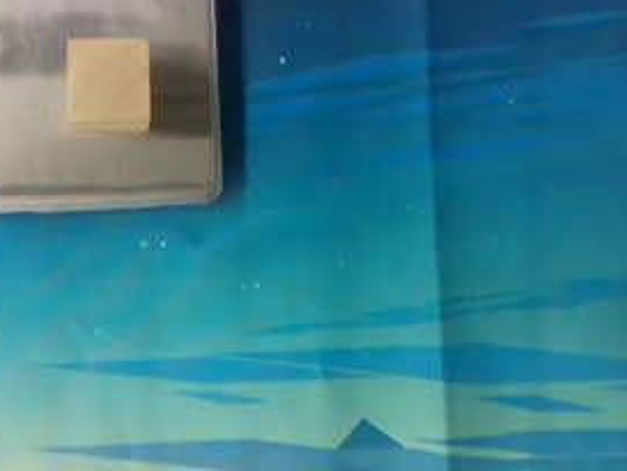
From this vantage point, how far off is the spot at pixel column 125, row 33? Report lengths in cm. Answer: 40.7 cm
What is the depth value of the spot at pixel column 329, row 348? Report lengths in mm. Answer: 431 mm
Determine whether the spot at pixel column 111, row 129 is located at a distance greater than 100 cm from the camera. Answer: No
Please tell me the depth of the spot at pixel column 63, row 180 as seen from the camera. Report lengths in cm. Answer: 40.2 cm
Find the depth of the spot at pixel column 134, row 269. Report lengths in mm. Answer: 419 mm
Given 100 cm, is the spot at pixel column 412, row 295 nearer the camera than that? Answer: Yes
